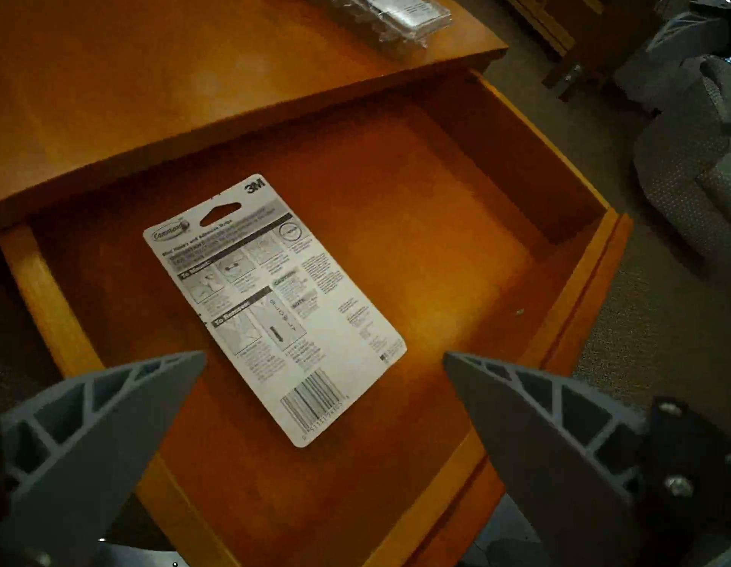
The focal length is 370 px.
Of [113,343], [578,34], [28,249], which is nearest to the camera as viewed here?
[28,249]

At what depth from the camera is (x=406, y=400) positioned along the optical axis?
0.270 metres

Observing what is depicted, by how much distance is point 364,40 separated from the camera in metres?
0.271

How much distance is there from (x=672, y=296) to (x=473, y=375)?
1.994 metres

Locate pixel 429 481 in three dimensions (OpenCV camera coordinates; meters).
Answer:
(0.031, 0.093, 0.174)

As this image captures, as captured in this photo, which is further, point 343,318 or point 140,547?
point 140,547

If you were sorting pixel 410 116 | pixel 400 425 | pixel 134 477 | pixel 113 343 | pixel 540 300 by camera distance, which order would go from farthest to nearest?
pixel 410 116 > pixel 540 300 > pixel 400 425 > pixel 113 343 > pixel 134 477

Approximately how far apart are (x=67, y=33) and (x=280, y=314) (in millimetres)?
214

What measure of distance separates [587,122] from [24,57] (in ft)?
8.235

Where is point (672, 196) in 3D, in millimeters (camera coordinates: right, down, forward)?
(1478, -396, 1623)

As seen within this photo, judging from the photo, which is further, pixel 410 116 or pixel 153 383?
pixel 410 116

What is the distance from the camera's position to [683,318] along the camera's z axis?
1.542m

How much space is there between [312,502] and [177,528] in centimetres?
10.7

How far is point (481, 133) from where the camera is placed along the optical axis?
1.349 feet

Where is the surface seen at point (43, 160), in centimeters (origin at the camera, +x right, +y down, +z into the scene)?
(-13.8, -5.2, 12.8)

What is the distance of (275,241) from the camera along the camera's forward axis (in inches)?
9.93

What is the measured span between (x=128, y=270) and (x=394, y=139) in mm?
299

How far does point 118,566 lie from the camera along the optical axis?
1.402 ft

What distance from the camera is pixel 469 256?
36.2cm

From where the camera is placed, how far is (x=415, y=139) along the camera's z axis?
410 mm

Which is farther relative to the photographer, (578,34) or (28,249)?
(578,34)

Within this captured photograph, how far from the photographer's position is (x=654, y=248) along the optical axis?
5.510 ft

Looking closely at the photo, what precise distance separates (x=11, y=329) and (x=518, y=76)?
2328 millimetres
